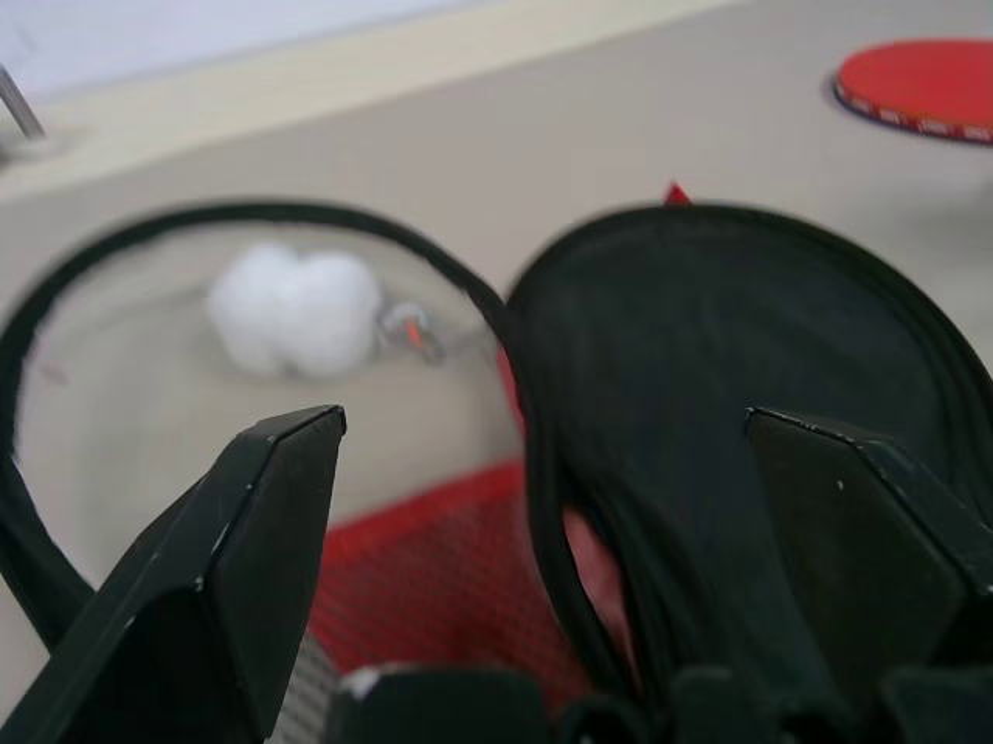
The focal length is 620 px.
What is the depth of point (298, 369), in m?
0.223
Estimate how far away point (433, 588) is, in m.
0.166
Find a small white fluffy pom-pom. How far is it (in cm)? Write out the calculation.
Location: (242, 298)
Opposite edges: (241, 368), (259, 244)
Apparent span = √((259 - 241)² + (368 - 244)²) = 125 px
Physical span ≈ 4.6 cm
Distance = focal length × physical span / apparent span = 620 × 4.6 / 125 = 22.8 cm
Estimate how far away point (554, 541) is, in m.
0.166
